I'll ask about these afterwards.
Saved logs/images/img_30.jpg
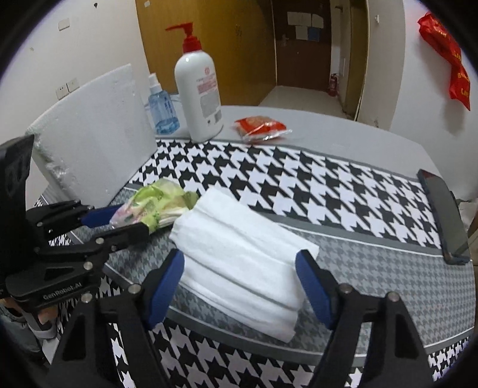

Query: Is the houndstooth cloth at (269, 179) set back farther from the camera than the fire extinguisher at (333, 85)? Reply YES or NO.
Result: NO
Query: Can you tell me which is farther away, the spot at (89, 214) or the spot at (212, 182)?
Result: spot at (212, 182)
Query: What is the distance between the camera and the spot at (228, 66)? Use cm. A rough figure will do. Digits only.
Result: 128
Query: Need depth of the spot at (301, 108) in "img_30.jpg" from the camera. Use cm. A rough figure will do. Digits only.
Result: 214
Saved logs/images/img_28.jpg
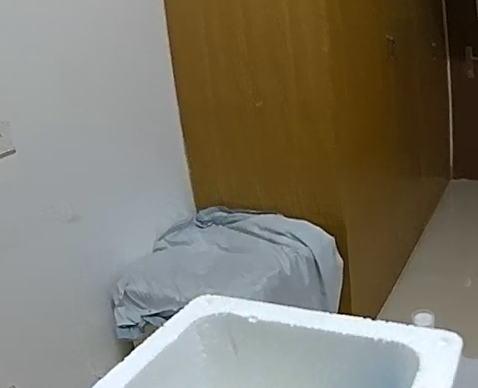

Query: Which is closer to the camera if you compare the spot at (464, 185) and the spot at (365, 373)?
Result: spot at (365, 373)
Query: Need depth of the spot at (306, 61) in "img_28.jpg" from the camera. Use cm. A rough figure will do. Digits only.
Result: 131
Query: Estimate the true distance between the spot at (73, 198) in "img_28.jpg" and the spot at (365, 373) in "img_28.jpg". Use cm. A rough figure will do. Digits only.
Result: 115
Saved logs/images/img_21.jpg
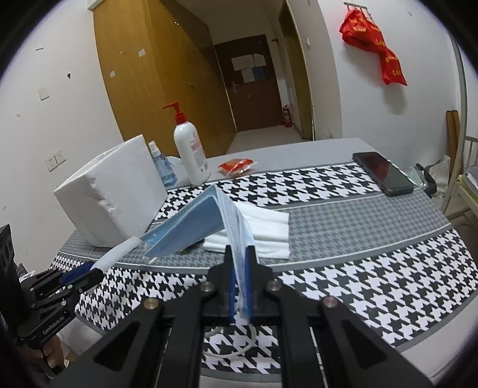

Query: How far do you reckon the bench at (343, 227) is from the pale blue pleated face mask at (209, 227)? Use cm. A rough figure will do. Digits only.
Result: 18
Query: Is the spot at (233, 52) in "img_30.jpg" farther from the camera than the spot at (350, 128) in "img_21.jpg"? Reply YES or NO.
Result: YES
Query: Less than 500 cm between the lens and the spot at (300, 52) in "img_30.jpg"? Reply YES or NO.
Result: YES
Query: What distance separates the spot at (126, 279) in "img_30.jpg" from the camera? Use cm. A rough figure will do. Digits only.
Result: 14
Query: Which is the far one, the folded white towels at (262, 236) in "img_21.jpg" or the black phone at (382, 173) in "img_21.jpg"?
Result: black phone
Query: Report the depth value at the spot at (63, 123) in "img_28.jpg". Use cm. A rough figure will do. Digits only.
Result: 120
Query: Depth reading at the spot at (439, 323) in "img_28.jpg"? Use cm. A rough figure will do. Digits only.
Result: 165
